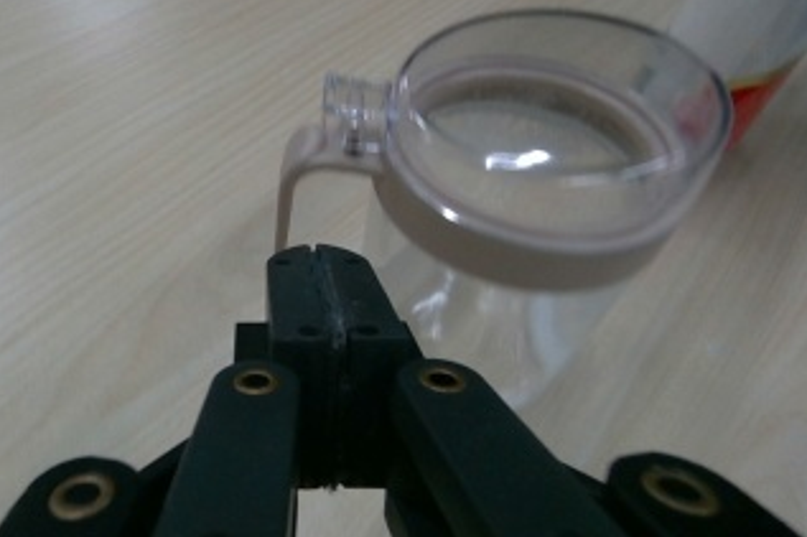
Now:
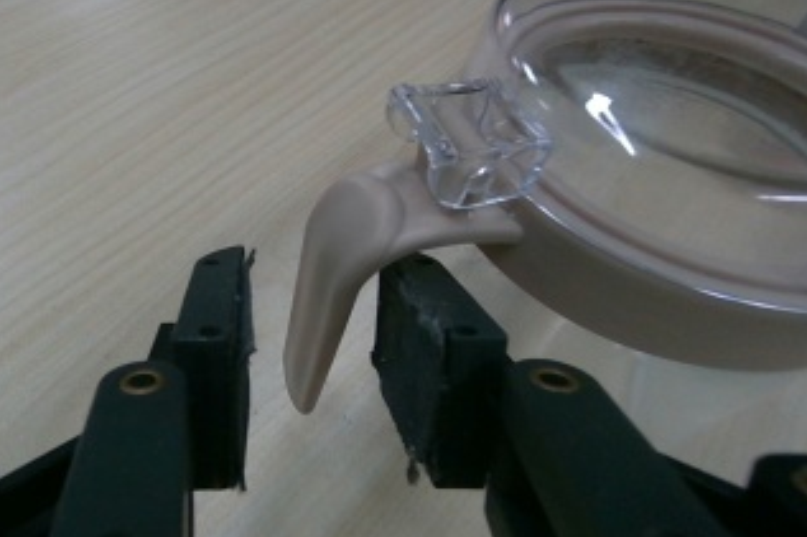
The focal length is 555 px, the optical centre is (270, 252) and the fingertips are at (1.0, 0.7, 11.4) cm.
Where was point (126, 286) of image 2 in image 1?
[123, 276]
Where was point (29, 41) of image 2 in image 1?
[46, 86]
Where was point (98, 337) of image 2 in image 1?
[101, 314]
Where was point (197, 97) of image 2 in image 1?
[184, 128]
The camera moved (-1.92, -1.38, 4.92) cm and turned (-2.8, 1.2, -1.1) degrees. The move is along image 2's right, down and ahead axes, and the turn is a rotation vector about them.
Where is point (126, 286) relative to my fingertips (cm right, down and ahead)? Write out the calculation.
Same point in image 1: (123, 276)
Lens distortion: small
Without the rotation = (123, 276) rotated by (2.8, -1.2, 1.1) degrees = (110, 246)
Parallax in y = 246 - 286 = -40 px
Pixels from centre = 246 - 252 = -6 px
Depth = (focal length * move down - pixels from centre * move ahead) / parallax = (555 * (-1.38) - (-6) * 4.92) / (-40) = (-765.9 - (-29.52)) / (-40) = -736.38 / (-40) = 18.4 cm
Right of the camera = (x - centre x) * depth / focal length = (126 - 270) * 18.4 / 555 = -4.8 cm
Down from the camera = (y - centre y) * depth / focal length = (286 - 252) * 18.4 / 555 = 1.1 cm
Offset = (right, down, depth) - fingertips = (-4.8, 1.1, 18.4) - (1.0, 0.7, 11.4) = (-5.8, 0.4, 7.0) cm
Would closing now pinch that exact spot? no
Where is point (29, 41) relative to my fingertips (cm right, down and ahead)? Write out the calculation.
Same point in image 1: (46, 86)
Lens distortion: small
Without the rotation = (46, 86) rotated by (2.8, -1.2, 1.1) degrees = (32, 50)
Parallax in y = 50 - 41 = 9 px, too small to triangulate
Estimated depth ~ 27.7 cm
Right of the camera = (x - centre x) * depth / focal length = (29 - 270) * 27.7 / 555 = -12.0 cm
Down from the camera = (y - centre y) * depth / focal length = (41 - 252) * 27.7 / 555 = -10.5 cm
Offset = (right, down, depth) - fingertips = (-12.0, -10.5, 27.7) - (1.0, 0.7, 11.4) = (-13.0, -11.2, 16.3) cm
Would closing now pinch that exact spot? no
